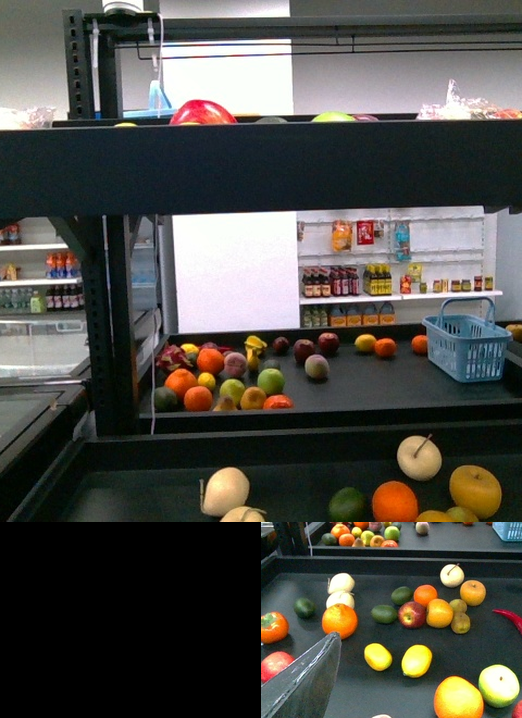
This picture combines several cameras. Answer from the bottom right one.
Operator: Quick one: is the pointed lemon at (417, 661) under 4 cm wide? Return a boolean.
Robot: False
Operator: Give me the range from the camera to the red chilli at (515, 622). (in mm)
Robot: 745 mm, roughly.
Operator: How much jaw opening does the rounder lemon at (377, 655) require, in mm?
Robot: My estimate is 77 mm.
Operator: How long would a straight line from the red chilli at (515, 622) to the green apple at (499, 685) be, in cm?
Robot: My estimate is 28.5 cm.
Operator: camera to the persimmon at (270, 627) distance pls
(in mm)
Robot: The depth is 656 mm.
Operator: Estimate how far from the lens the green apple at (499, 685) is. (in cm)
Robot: About 50.5 cm.
